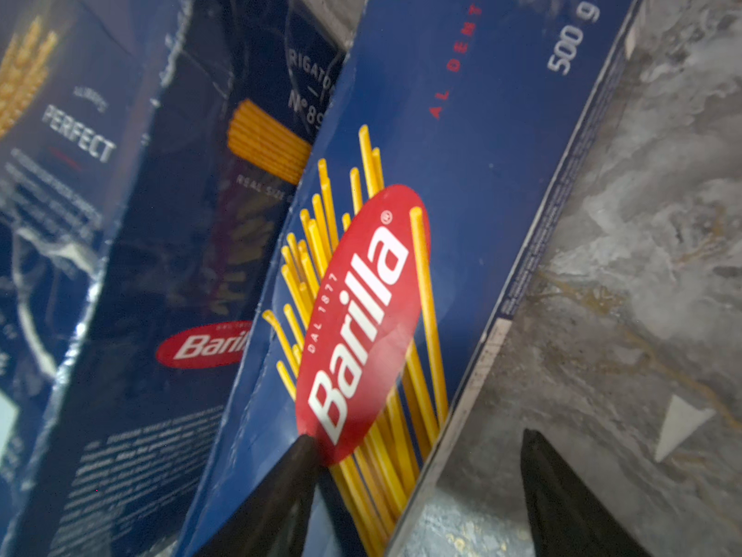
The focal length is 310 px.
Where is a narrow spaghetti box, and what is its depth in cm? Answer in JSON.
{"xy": [472, 93], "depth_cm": 7.4}
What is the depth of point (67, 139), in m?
0.077
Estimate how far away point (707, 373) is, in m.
0.087
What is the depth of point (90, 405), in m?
0.077
